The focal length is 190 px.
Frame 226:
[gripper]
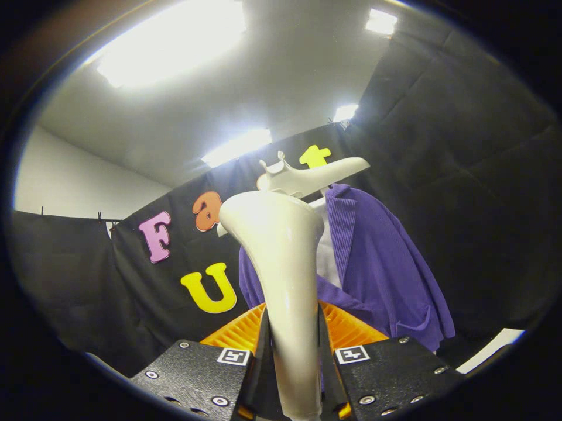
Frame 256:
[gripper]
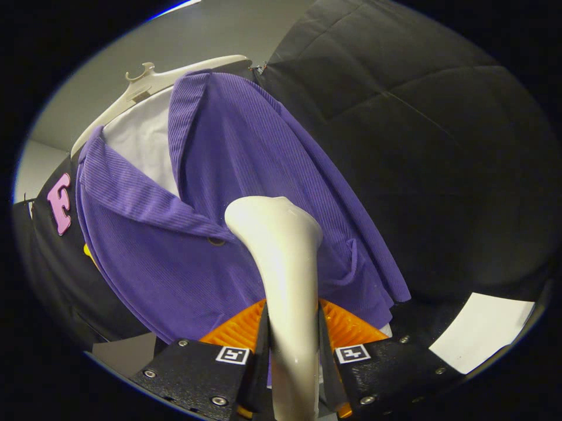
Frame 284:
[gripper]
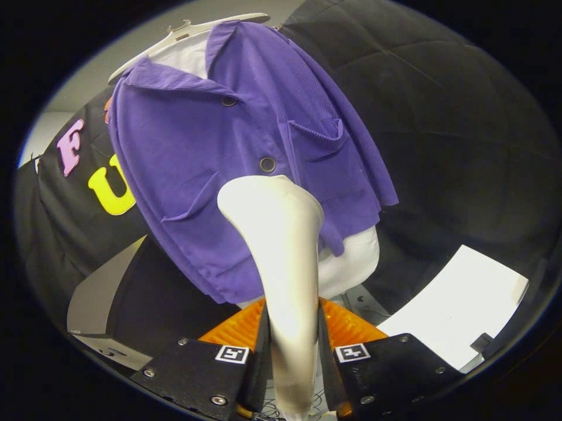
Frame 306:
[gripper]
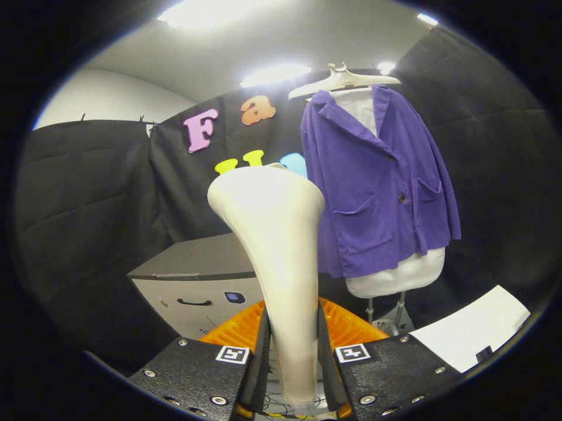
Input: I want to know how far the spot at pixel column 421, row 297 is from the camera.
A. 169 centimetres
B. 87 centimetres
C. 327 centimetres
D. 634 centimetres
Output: B.
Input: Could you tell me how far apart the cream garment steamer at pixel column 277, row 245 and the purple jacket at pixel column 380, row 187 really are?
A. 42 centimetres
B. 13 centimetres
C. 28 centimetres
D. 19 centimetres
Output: A.
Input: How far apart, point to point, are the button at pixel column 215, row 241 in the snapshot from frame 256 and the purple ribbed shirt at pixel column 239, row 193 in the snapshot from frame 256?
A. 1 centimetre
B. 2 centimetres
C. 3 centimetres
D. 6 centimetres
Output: D.
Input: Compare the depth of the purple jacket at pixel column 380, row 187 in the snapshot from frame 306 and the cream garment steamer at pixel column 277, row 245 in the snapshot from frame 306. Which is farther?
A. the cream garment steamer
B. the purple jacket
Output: B.
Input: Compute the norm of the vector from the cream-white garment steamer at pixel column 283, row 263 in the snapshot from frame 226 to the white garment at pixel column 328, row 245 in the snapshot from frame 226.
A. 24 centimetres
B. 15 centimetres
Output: A.
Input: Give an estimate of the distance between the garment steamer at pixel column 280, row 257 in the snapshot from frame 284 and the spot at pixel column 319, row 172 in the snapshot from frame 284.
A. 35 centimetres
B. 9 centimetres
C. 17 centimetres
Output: C.
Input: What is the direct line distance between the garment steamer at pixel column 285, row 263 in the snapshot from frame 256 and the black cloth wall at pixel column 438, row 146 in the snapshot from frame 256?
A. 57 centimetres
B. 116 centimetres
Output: A.
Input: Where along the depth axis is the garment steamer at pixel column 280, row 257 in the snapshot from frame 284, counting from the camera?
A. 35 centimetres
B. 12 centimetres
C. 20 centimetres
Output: B.
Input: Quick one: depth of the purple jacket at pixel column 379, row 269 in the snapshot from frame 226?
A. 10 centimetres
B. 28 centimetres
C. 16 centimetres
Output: B.
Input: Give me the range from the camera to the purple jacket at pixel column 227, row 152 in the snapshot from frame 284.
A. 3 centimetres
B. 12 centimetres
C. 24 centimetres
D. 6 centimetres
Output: C.
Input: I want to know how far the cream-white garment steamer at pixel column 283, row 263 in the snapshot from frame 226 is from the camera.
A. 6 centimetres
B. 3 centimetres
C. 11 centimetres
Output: C.
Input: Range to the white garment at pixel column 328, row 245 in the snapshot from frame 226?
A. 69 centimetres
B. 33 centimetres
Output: B.
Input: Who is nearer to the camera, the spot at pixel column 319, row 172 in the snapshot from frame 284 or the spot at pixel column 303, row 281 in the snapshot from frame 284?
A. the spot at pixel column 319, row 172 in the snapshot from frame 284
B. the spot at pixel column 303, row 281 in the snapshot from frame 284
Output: B.
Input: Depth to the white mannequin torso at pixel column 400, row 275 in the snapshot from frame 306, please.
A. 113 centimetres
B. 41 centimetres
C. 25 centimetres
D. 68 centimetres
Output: B.
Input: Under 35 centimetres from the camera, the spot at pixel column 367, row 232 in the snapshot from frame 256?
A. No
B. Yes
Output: B.
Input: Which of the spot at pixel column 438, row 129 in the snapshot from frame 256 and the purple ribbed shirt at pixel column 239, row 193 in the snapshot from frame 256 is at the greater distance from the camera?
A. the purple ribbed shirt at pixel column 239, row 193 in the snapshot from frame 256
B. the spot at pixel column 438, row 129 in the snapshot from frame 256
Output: B.
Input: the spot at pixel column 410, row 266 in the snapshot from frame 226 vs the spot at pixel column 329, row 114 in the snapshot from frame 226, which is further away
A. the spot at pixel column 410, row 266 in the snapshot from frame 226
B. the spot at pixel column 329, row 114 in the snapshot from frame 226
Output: B.
